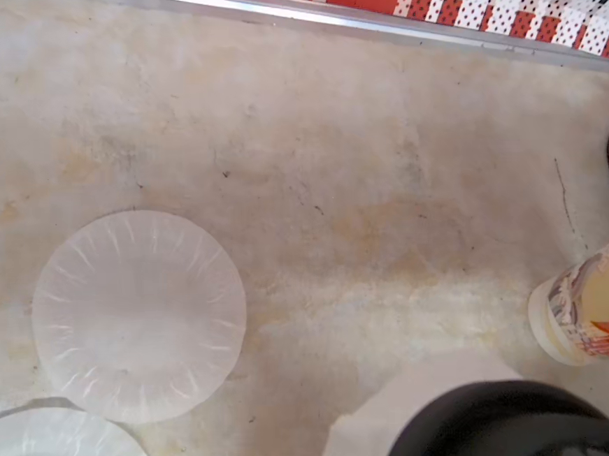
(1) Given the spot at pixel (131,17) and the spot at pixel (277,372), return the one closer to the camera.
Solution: the spot at pixel (277,372)
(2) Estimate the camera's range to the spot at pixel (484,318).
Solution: approx. 34.2 cm
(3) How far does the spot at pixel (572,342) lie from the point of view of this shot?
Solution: approx. 32.5 cm
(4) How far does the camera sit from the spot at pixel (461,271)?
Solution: approx. 35.3 cm
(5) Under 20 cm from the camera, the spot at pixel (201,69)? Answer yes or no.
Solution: no
